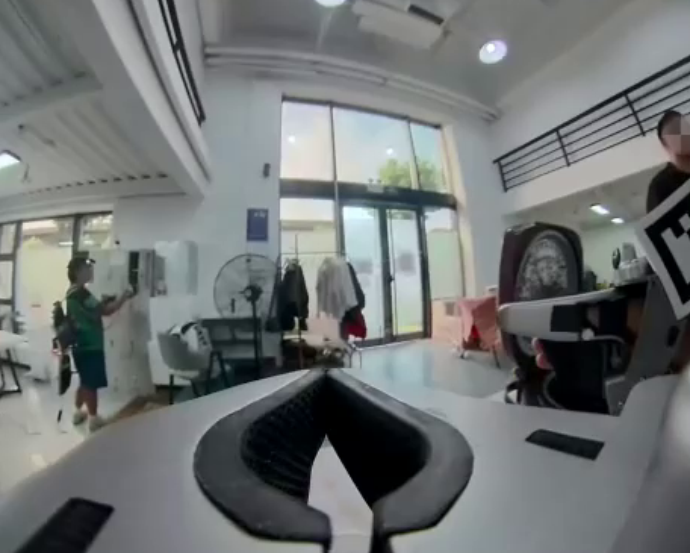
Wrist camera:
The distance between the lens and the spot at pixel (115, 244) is 195 cm.
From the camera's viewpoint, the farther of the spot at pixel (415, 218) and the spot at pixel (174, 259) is the spot at pixel (415, 218).
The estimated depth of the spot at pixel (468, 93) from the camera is 409 cm.
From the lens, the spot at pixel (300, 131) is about 338 cm away.
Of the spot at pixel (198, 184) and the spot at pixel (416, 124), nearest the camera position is the spot at pixel (198, 184).
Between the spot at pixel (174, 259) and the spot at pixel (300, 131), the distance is 284 cm.
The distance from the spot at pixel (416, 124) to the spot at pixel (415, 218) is 219 cm.
